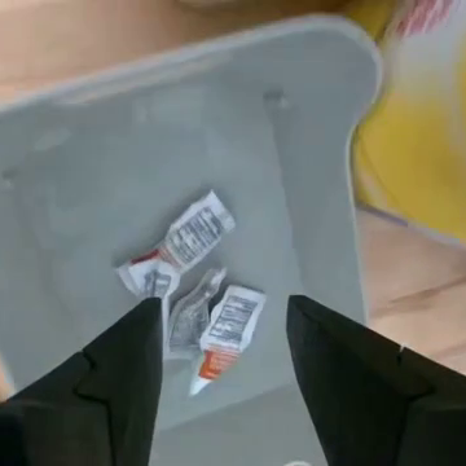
- What would it take, sideways and vertically, for the arm to point at the white packet at (x=227, y=335)?
- 1 inch right / 3 inches down.
- The white packet at (x=227, y=335) — how far ahead of the fingertips along the approach axis?
- 4 inches.
